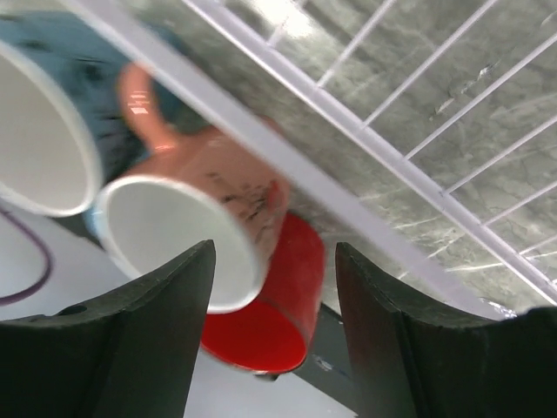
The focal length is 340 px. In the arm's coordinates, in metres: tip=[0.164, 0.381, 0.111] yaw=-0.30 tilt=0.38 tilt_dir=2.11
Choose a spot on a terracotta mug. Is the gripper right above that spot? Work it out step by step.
Terracotta mug: pixel (197, 189)
Going straight down, the gripper lands at: (272, 249)
Error right in the image ≈ -0.026 m
Error up in the image ≈ 0.032 m
Image right, in the arm's axes = (cos(yaw), sin(yaw)) = (cos(-0.30), sin(-0.30)) = (0.955, -0.296)
Image up, in the arm's axes = (-sin(yaw), cos(yaw)) = (0.296, 0.955)
Move = error right × image right + error up × image up = -0.026 × (0.955, -0.296) + 0.032 × (0.296, 0.955) = (-0.015, 0.038) m
Target = tip + move = (0.164, 0.381) + (-0.015, 0.038) = (0.149, 0.419) m
Length of the move = √((-0.015)² + 0.038²) = 0.041 m
Lined up (within 0.02 m)? 0.041 ≥ 0.02, so no
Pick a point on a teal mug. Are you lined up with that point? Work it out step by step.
Teal mug: pixel (76, 104)
Going straight down, the gripper lands at: (272, 249)
Error right in the image ≈ -0.072 m
Error up in the image ≈ 0.060 m
Image right, in the arm's axes = (cos(yaw), sin(yaw)) = (cos(-0.30), sin(-0.30)) = (0.955, -0.296)
Image up, in the arm's axes = (-sin(yaw), cos(yaw)) = (0.296, 0.955)
Move = error right × image right + error up × image up = -0.072 × (0.955, -0.296) + 0.060 × (0.296, 0.955) = (-0.051, 0.079) m
Target = tip + move = (0.164, 0.381) + (-0.051, 0.079) = (0.113, 0.460) m
Length of the move = √((-0.051)² + 0.079²) = 0.094 m
Lined up (within 0.02 m)? 0.094 ≥ 0.02, so no
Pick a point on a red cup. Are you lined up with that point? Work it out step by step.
Red cup: pixel (264, 337)
Going straight down, the gripper lands at: (272, 249)
Error right in the image ≈ -0.022 m
Error up in the image ≈ -0.125 m
Image right, in the arm's axes = (cos(yaw), sin(yaw)) = (cos(-0.30), sin(-0.30)) = (0.955, -0.296)
Image up, in the arm's axes = (-sin(yaw), cos(yaw)) = (0.296, 0.955)
Move = error right × image right + error up × image up = -0.022 × (0.955, -0.296) + (-0.125) × (0.296, 0.955) = (-0.058, -0.113) m
Target = tip + move = (0.164, 0.381) + (-0.058, -0.113) = (0.106, 0.268) m
Length of the move = √((-0.058)² + (-0.113)²) = 0.127 m
Lined up (within 0.02 m)? 0.127 ≥ 0.02, so no
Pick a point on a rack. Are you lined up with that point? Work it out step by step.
Rack: pixel (113, 22)
Going straight down, the gripper lands at: (272, 249)
Error right in the image ≈ -0.040 m
Error up in the image ≈ 0.089 m
Image right, in the arm's axes = (cos(yaw), sin(yaw)) = (cos(-0.30), sin(-0.30)) = (0.955, -0.296)
Image up, in the arm's axes = (-sin(yaw), cos(yaw)) = (0.296, 0.955)
Move = error right × image right + error up × image up = -0.040 × (0.955, -0.296) + 0.089 × (0.296, 0.955) = (-0.012, 0.097) m
Target = tip + move = (0.164, 0.381) + (-0.012, 0.097) = (0.152, 0.478) m
Length of the move = √((-0.012)² + 0.097²) = 0.098 m
Lined up (within 0.02 m)? 0.098 ≥ 0.02, so no
